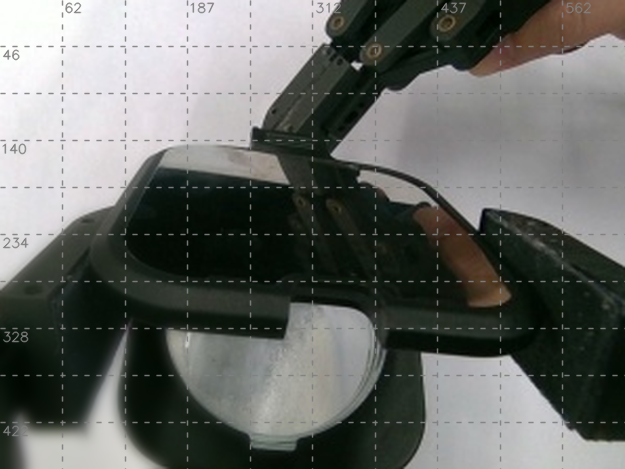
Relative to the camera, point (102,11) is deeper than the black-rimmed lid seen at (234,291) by eighteen centimetres.
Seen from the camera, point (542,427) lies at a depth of twenty-one centimetres.
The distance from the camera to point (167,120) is twenty-three centimetres.
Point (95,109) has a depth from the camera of twenty-three centimetres.
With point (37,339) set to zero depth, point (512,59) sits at ten centimetres.
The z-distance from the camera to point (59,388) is seven centimetres.
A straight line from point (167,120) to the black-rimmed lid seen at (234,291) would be nineteen centimetres long.
